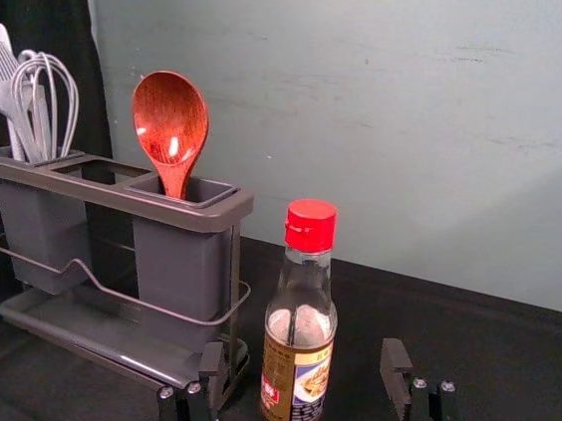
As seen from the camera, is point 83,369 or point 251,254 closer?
point 83,369

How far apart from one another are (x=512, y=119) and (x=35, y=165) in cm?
70.7

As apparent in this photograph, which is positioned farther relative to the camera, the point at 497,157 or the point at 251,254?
the point at 497,157

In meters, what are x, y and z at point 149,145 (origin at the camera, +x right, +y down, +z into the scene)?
(-0.098, -0.048, 0.291)

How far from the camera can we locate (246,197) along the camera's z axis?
269mm

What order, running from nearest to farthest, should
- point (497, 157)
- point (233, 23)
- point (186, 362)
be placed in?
point (186, 362)
point (497, 157)
point (233, 23)

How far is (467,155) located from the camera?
2.352ft

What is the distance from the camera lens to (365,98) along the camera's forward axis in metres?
0.74

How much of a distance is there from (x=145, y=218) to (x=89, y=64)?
0.80 meters

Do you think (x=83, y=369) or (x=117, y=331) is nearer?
(x=83, y=369)

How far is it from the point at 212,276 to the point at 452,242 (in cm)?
64.1

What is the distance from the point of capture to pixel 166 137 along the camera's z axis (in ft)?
0.96

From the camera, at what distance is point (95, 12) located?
0.88m

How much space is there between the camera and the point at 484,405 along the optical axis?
328 millimetres

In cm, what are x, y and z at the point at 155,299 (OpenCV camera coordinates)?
(-9.2, 6.5, 28.7)

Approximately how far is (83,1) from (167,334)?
861mm

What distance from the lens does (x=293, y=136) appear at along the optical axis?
0.82 m

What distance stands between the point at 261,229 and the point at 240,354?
0.61 meters

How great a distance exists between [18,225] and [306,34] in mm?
605

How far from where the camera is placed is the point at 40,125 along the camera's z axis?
0.33 meters

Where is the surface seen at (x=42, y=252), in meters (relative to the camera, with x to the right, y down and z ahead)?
(-0.202, 0.036, 0.328)

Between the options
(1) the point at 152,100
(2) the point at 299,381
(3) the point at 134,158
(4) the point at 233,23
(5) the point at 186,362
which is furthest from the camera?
(3) the point at 134,158

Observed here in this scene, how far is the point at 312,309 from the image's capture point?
0.24 meters
